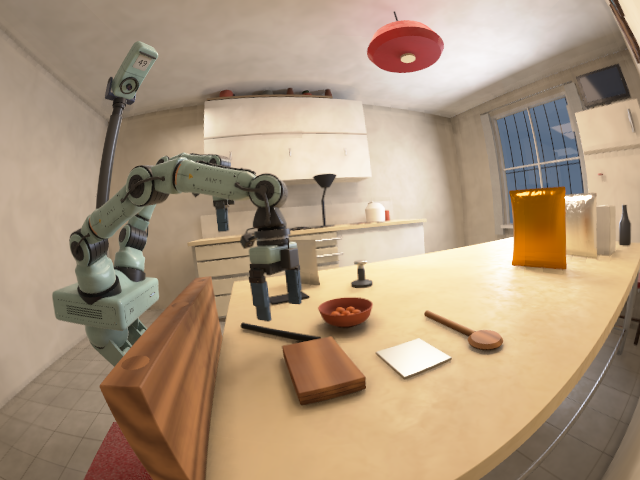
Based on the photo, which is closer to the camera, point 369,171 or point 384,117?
point 369,171

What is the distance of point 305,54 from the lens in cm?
230.2

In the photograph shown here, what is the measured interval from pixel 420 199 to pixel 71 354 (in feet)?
16.835

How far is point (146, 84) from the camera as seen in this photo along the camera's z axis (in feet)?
7.163

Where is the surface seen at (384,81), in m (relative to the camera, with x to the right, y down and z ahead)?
(0.866, -2.128, 2.988)

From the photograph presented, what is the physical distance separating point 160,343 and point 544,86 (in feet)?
14.636

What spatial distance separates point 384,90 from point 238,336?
3768 millimetres

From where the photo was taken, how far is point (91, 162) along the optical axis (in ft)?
7.743

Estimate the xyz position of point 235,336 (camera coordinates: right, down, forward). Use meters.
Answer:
(-0.200, 0.228, 0.566)

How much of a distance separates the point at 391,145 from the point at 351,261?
7.059ft

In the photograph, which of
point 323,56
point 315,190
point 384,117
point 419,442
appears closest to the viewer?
point 419,442

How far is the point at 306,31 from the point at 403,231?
2.521 metres

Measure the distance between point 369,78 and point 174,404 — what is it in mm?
3624

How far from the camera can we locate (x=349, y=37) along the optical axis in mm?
2030

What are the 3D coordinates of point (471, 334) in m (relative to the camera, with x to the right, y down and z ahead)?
(0.290, 0.181, 0.419)

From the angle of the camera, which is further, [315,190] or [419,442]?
[315,190]

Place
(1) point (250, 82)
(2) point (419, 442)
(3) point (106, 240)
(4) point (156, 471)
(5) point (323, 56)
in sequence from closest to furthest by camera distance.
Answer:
(4) point (156, 471) < (2) point (419, 442) < (3) point (106, 240) < (5) point (323, 56) < (1) point (250, 82)

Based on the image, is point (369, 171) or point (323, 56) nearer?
point (323, 56)

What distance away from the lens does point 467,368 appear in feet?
1.108

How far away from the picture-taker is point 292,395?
339mm

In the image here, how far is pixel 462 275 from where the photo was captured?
2.929 ft

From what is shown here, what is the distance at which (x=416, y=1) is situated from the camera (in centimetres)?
143.2

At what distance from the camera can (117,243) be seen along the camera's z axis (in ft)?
9.392
